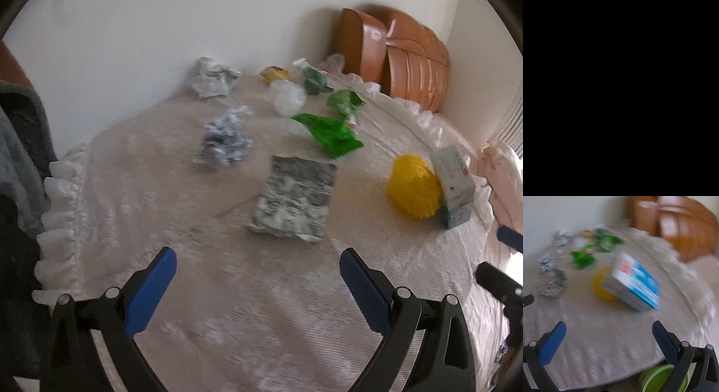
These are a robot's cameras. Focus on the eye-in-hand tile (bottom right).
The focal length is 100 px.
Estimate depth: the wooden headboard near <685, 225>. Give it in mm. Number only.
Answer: 483
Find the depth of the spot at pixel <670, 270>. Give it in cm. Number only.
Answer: 26.8
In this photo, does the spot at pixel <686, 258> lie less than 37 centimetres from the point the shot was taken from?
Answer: No
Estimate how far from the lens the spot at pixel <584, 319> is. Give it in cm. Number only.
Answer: 20.4
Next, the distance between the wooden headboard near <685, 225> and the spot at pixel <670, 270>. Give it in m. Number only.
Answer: 0.530
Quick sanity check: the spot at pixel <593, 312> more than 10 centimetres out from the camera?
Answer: Yes
